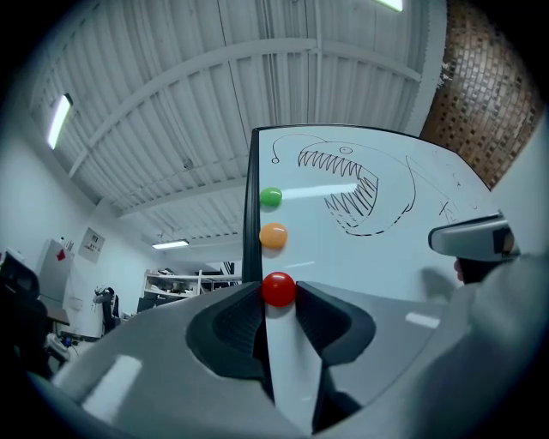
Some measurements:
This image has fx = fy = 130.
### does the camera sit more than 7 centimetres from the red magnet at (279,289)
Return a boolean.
true

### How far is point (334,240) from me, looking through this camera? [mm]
approx. 131 millimetres

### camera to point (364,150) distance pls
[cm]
approx. 24.0 centimetres

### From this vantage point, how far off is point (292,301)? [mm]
approx. 116 millimetres

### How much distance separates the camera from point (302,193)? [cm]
approx. 17.4 centimetres

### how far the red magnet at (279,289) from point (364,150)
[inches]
approx. 12.7 inches

